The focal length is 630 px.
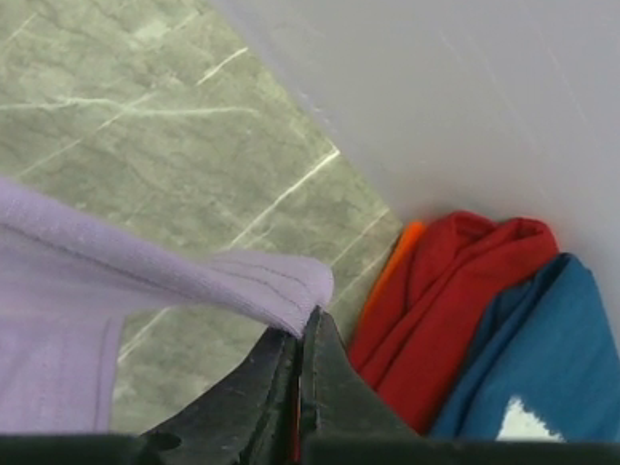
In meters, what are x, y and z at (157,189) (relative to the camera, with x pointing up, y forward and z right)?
(0.017, 0.254, -0.061)

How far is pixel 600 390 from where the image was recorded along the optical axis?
0.320 m

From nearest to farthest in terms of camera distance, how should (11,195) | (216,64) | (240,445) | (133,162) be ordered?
(240,445) → (11,195) → (133,162) → (216,64)

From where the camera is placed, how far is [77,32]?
23.3cm

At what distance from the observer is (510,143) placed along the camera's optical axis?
10.31 inches

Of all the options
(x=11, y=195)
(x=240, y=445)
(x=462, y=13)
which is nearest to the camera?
(x=240, y=445)

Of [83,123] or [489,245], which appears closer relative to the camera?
[83,123]

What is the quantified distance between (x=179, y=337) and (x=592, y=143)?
182mm

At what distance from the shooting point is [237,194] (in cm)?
27.8

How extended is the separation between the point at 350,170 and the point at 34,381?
6.95 inches

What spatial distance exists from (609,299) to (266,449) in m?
0.300

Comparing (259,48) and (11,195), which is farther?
(259,48)

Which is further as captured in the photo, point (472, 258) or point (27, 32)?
point (472, 258)

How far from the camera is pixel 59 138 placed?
0.752ft

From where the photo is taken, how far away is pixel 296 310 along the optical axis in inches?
5.87

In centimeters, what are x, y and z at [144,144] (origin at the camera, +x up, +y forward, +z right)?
(3.5, 25.0, -6.5)

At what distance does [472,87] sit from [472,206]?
0.267 ft

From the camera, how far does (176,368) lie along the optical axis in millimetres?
260

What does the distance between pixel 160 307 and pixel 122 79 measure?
9.0 centimetres

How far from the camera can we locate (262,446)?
0.241 feet

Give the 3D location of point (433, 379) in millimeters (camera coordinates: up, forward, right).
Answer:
(-68, 287, 57)

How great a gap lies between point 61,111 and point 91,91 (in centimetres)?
1.4

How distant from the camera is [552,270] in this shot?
296 millimetres
